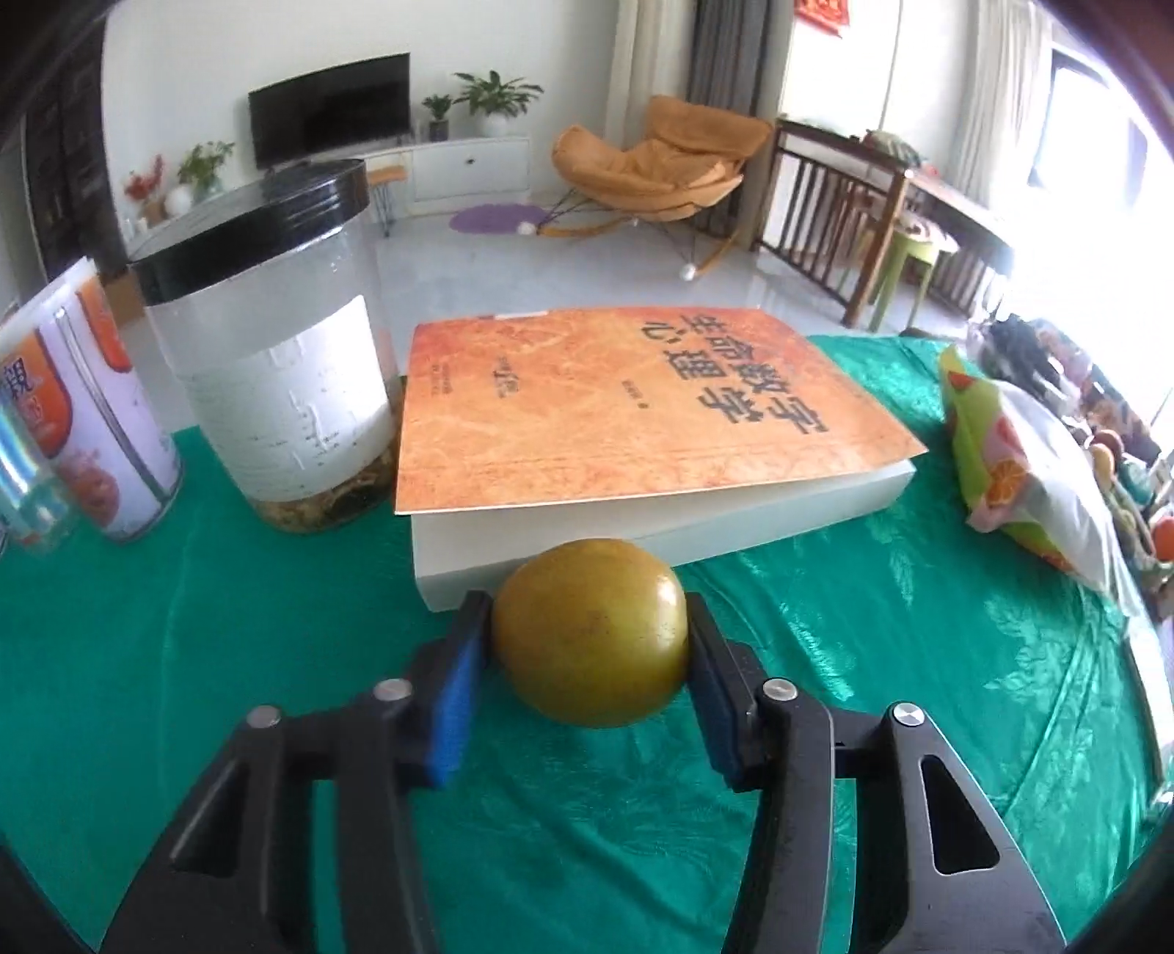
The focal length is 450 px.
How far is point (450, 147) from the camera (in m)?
1.71
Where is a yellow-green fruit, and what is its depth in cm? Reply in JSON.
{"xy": [588, 624], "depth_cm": 9.1}
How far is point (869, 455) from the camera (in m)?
0.15
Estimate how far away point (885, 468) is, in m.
0.16
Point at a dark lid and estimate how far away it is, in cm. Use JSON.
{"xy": [246, 227], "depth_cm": 7.3}
